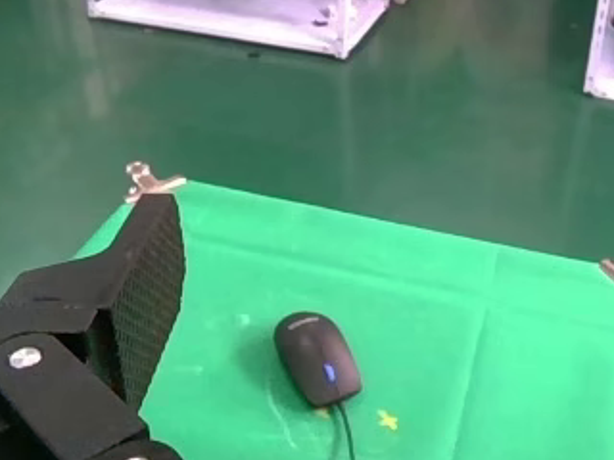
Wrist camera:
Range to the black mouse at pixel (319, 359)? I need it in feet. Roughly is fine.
2
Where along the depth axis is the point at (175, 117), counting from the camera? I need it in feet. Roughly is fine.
7
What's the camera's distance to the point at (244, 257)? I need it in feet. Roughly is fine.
3
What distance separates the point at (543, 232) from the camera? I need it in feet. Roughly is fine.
6
